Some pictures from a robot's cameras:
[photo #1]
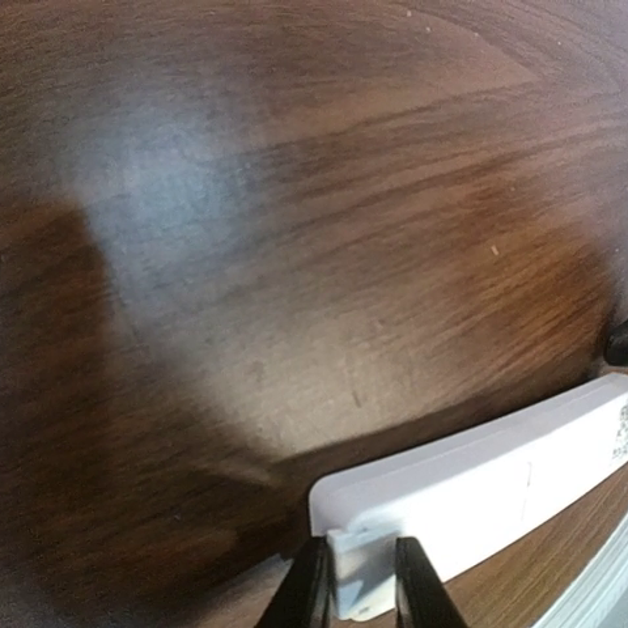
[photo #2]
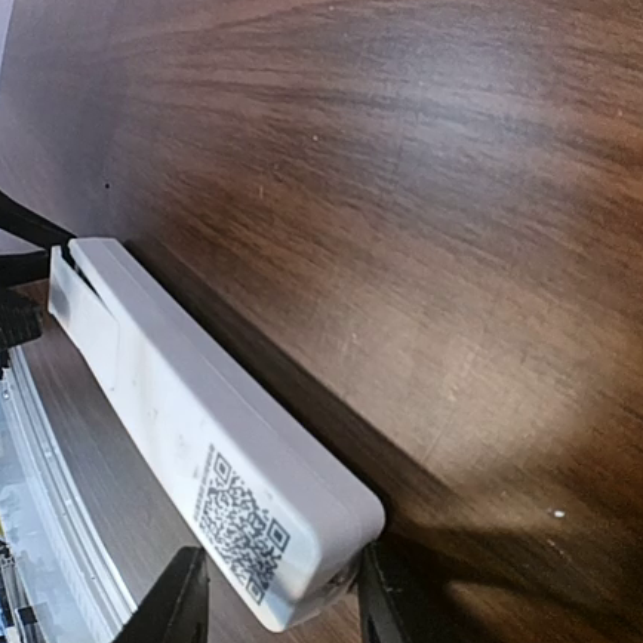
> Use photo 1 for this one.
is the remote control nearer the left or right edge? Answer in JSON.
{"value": "right"}
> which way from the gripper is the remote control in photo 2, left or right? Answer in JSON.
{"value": "left"}
